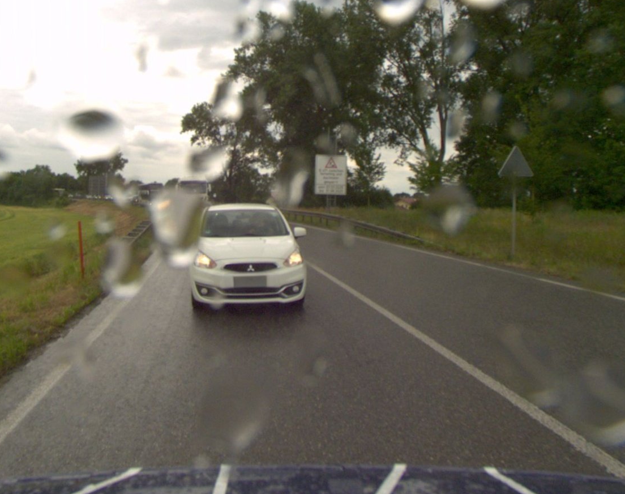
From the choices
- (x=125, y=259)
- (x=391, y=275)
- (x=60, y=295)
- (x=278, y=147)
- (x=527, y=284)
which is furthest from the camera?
(x=278, y=147)

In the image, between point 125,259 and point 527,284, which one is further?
point 125,259

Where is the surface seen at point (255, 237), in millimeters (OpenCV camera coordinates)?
(-1084, -184, 9098)

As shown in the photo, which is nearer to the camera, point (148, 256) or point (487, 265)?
point (487, 265)

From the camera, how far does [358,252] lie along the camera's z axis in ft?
52.1

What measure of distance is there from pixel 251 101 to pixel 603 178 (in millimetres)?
42517

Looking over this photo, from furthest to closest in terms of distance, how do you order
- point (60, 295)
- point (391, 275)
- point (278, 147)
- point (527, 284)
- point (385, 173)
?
point (278, 147) > point (385, 173) > point (391, 275) > point (527, 284) > point (60, 295)

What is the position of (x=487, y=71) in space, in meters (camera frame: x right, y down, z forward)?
(18.35, -19.24, 58.84)

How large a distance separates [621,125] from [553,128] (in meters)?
4.77

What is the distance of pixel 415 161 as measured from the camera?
1441 inches

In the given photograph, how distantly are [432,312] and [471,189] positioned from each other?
5503cm

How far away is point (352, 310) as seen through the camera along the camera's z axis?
7879 millimetres

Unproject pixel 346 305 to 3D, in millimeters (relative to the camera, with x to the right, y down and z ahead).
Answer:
(426, 882, 8294)

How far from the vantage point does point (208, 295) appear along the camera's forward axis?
7147mm

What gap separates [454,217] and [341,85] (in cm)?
4591

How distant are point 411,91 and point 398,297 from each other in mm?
54191

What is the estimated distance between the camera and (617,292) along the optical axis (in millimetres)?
9548

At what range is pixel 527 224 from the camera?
27388 millimetres

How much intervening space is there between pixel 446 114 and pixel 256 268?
6342 centimetres

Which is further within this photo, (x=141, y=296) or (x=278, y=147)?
(x=278, y=147)

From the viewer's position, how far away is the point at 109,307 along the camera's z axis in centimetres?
794

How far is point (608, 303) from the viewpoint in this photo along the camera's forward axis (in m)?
8.63

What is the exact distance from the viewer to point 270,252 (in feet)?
24.9
